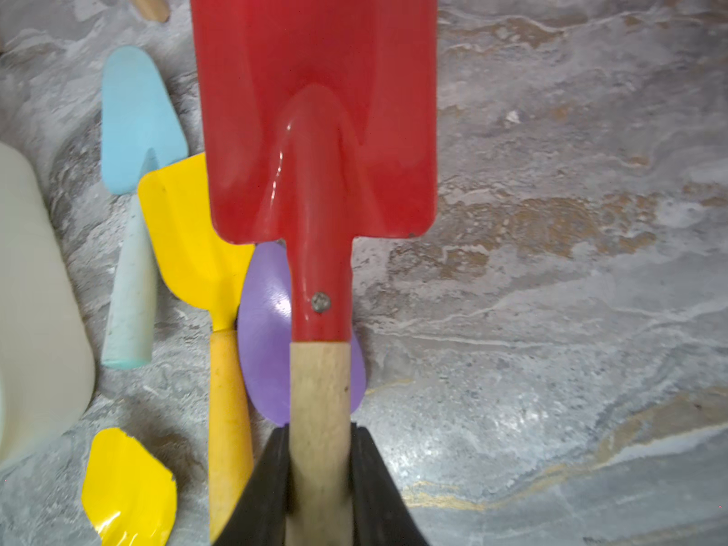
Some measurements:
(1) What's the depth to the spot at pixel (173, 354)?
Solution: Approximately 19.3 centimeters.
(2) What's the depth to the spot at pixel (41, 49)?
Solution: Approximately 22.2 centimeters.
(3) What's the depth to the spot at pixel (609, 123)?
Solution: Approximately 16.3 centimeters.
